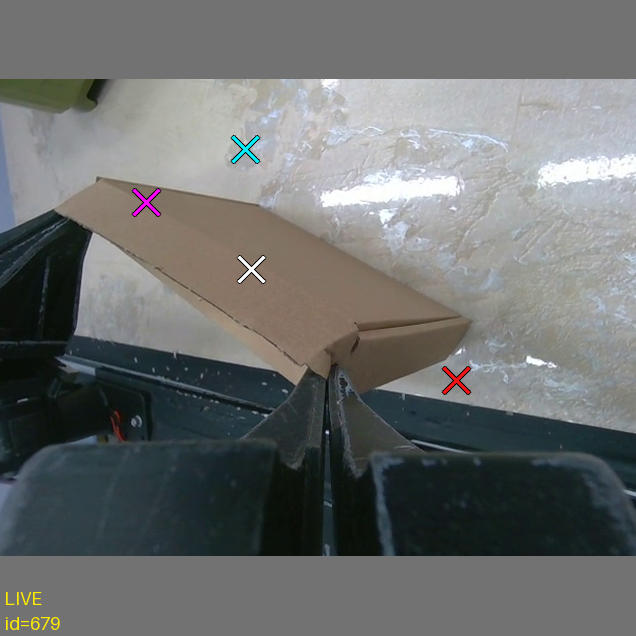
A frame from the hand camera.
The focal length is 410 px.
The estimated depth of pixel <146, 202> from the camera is 8.7 inches.
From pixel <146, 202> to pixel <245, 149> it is 6.0 inches.
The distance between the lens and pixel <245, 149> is 13.7 inches.
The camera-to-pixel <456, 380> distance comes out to 10.4 inches.
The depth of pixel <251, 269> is 7.1 inches.
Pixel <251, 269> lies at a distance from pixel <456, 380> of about 6.3 inches.
